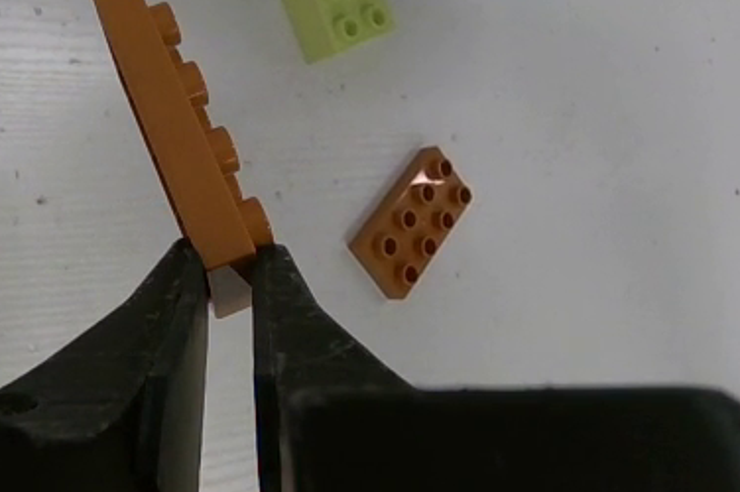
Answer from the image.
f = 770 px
The estimated width of the brown lego at <426, 201> is 1.2 inches.
